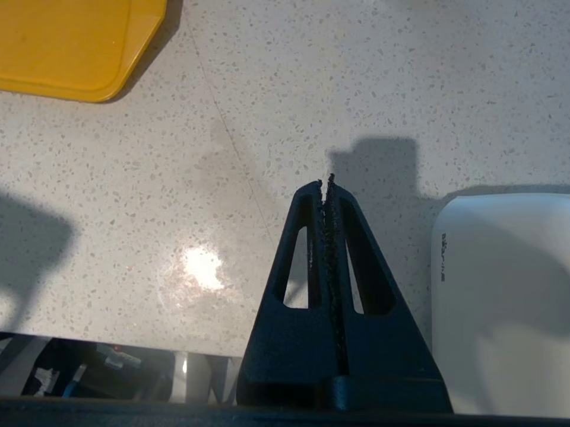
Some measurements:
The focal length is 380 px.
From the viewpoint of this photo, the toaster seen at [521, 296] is 19.6 centimeters away.
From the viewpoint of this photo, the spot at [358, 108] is 30.9 centimeters away.
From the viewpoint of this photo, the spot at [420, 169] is 30.8 centimeters away.
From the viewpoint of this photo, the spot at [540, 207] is 18.8 centimeters away.
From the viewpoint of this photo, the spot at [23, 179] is 30.6 centimeters away.
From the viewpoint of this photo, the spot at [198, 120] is 30.9 centimeters away.
